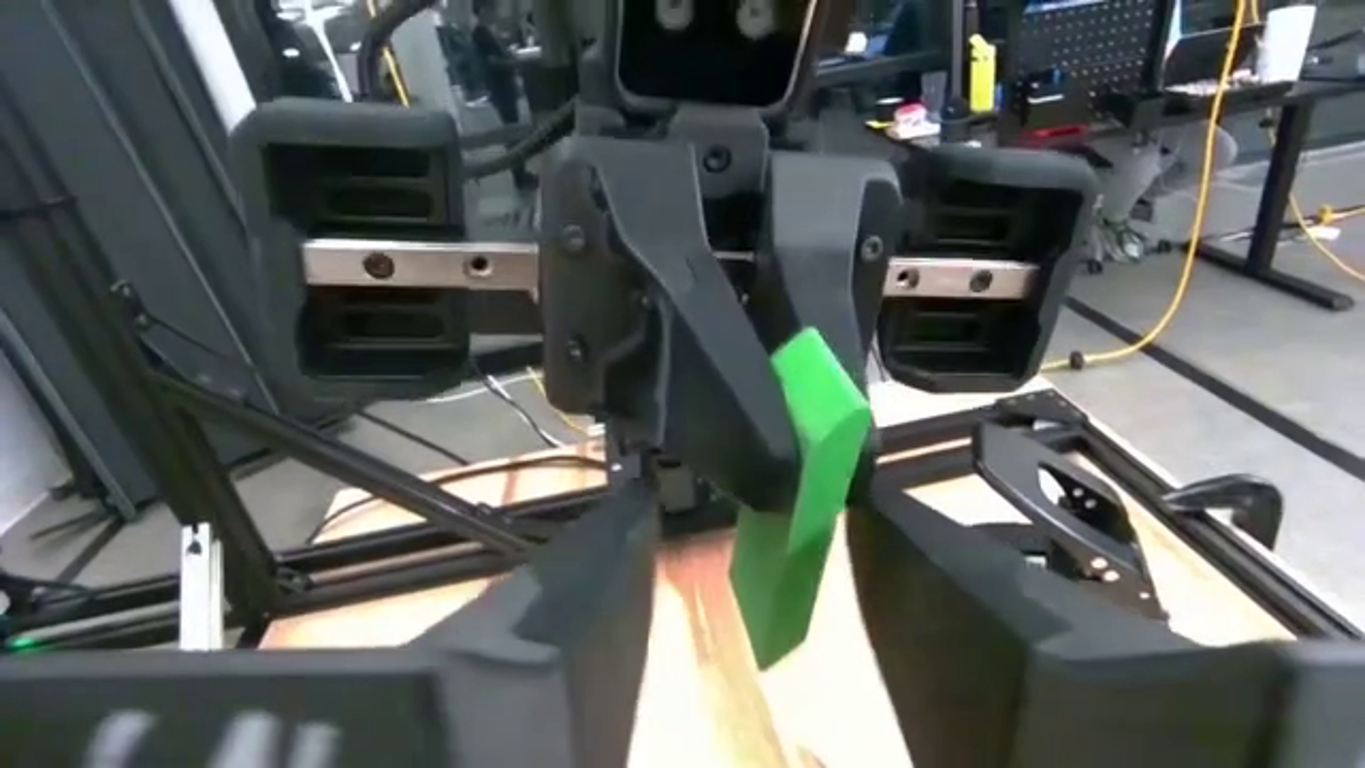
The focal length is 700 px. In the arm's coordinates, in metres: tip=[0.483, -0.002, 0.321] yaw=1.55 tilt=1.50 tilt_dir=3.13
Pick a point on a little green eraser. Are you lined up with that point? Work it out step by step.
Little green eraser: at (828, 483)
Spot straight below the gripper: (764, 502)
Gap right in the picture ≈ 0.010 m
Gap up in the picture ≈ -0.002 m
Picture right, in the arm's axes = (cos(yaw), sin(yaw)) = (cos(1.55), sin(1.55)) = (0.021, 1.000)
Picture up, in the arm's axes = (-sin(yaw), cos(yaw)) = (-1.000, 0.021)
Move = gap right * picture right + gap up * picture up = 0.010 * (0.021, 1.000) + (-0.002) * (-1.000, 0.021) = (0.002, 0.010) m
New position = tip + move = (0.483, -0.002) + (0.002, 0.010) = (0.485, 0.008) m
Length of the move = sqrt(0.002^2 + 0.010^2) = 0.010 m
Lined up (within 0.02 m)? 0.010 < 0.02, so yes
